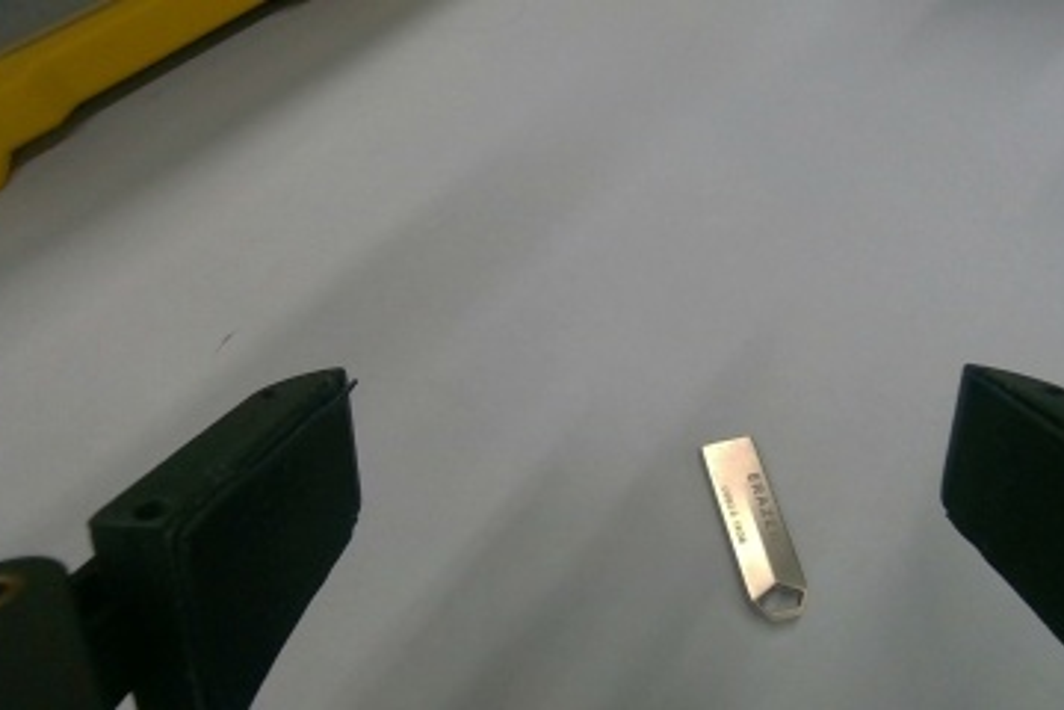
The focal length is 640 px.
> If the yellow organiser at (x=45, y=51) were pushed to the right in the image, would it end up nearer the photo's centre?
yes
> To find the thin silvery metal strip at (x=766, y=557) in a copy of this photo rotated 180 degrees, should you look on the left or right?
left
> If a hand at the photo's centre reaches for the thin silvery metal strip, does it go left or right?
right
